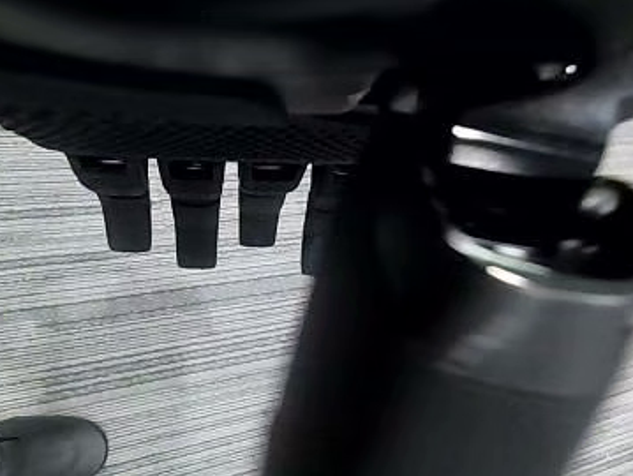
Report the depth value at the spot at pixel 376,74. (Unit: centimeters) I'd estimate 6.0 centimeters.
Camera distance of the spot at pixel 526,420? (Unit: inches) About 2.4 inches from the camera.
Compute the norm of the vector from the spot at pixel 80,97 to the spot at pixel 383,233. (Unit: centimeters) They're about 4.0 centimeters apart.
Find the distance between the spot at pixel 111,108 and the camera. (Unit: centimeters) Around 6.7 centimeters.
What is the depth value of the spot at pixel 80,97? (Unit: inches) About 2.5 inches.
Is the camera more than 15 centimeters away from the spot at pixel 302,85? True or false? False
